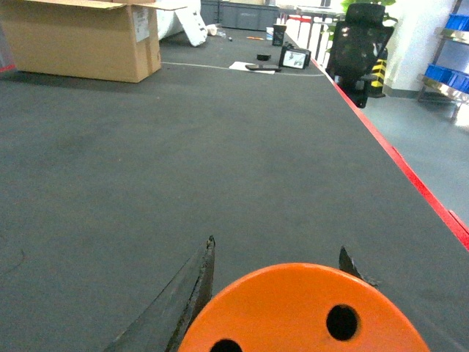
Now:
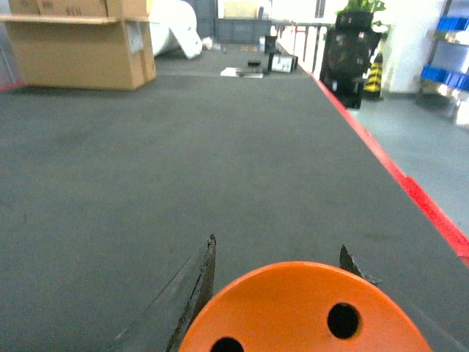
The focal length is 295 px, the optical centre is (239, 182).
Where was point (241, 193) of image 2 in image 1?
[269, 221]
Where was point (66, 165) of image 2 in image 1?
[68, 177]
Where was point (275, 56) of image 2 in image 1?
[288, 51]
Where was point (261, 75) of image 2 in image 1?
[272, 71]
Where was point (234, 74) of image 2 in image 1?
[244, 68]
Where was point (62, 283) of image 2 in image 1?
out of view
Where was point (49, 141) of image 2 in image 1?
[48, 143]
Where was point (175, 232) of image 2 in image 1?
hidden
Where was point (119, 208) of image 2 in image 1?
[132, 238]
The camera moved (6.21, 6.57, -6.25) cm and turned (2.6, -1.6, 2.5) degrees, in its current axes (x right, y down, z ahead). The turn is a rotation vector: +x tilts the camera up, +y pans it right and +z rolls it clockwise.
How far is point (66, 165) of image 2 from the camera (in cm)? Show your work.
Same point in image 1: (68, 177)
Lens distortion: small
Without the rotation = (68, 177) rotated by (-2.6, 1.6, -2.5) degrees = (79, 198)
Disparity in y = 198 - 165 = 33 px
Pixels from centre = 198 - 182 = 16 px
Depth = (focal length * move down - pixels from centre * move ahead) / disparity = (295 * 6.57 - 16 * (-6.25)) / 33 = (1938.15 - (-100)) / 33 = 2038.15 / 33 = 61.8 cm
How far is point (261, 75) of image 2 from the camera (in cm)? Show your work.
Same point in image 1: (272, 71)
Lens distortion: small
Without the rotation = (272, 71) rotated by (-2.6, 1.6, -2.5) degrees = (275, 84)
Disparity in x = 275 - 261 = 14 px
Pixels from centre = 275 - 239 = 36 px
Depth = (focal length * move right - pixels from centre * move ahead) / disparity = (295 * 6.21 - 36 * (-6.25)) / 14 = (1831.95 - (-225)) / 14 = 2056.95 / 14 = 146.9 cm
